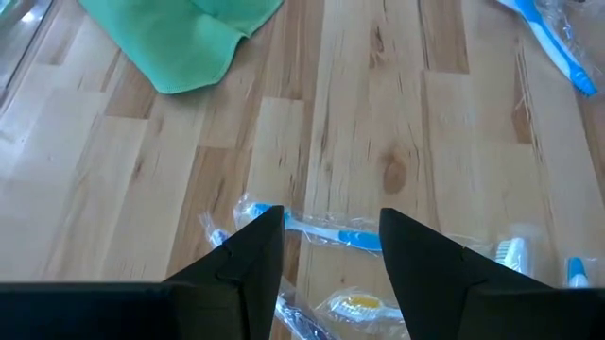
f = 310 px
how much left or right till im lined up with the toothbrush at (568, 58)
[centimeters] right: 22.0
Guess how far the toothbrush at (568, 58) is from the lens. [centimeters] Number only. 26.4
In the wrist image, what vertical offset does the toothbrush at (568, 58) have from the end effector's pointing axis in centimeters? up: 5.9
